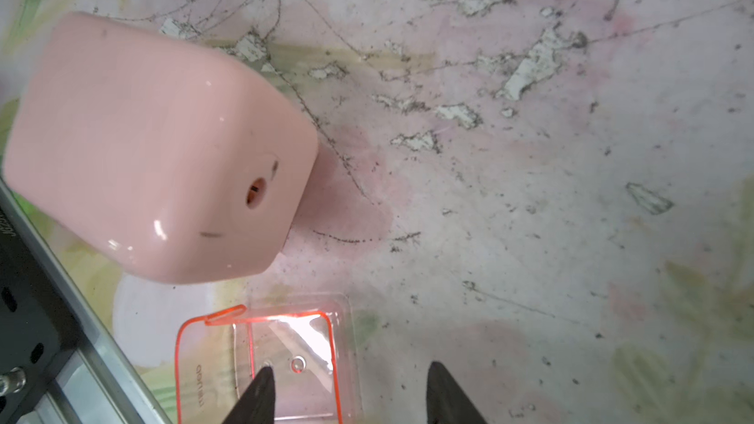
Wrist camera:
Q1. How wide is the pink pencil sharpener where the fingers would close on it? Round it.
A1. Approx. 5 cm

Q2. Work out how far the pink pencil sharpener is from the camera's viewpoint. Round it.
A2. Approx. 7 cm

